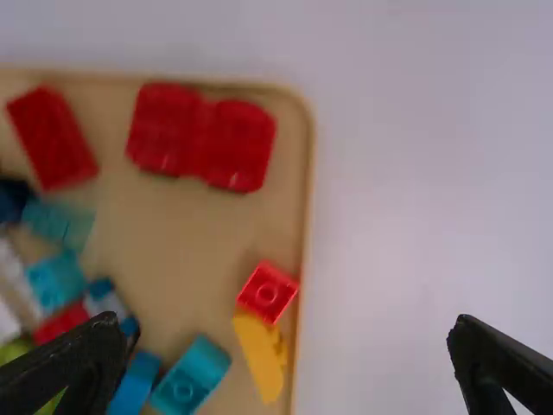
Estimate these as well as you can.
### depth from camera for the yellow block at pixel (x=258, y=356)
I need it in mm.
222

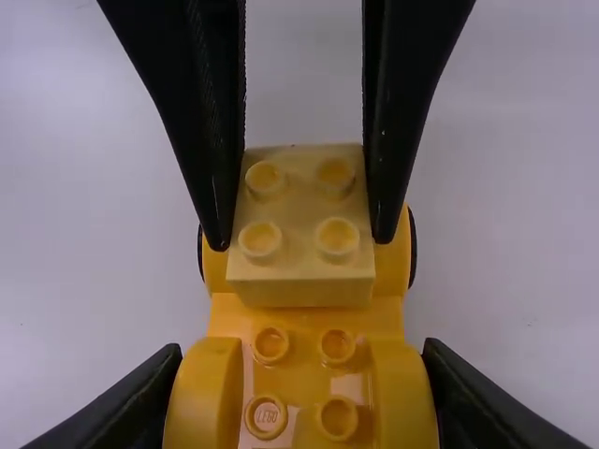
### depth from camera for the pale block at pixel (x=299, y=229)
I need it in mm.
89

